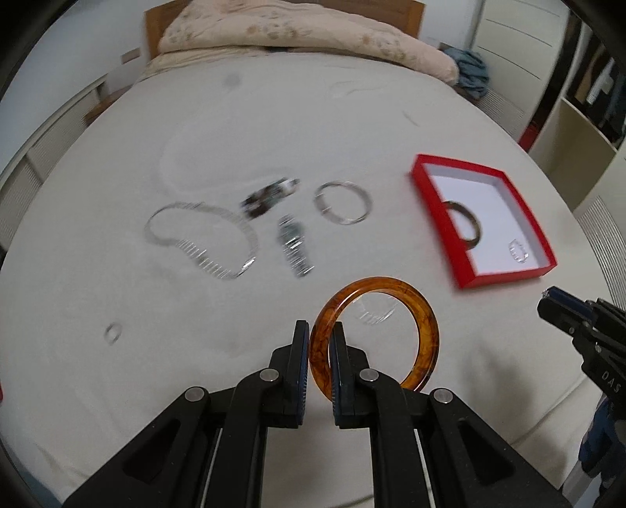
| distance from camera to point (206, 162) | 0.318m |
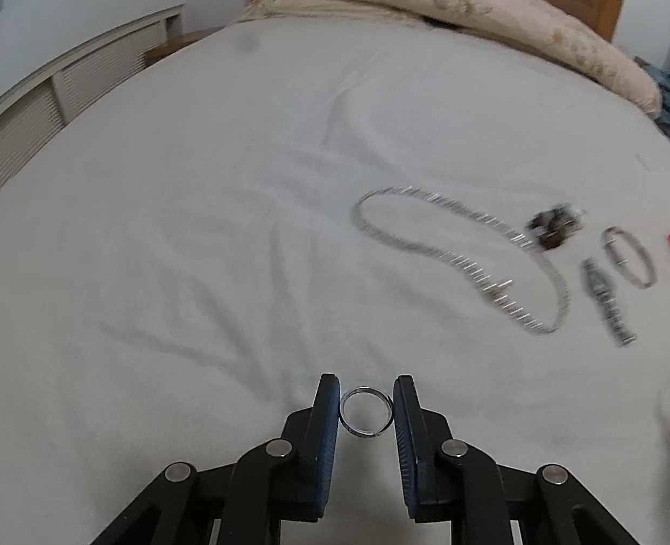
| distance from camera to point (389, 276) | 0.196m |
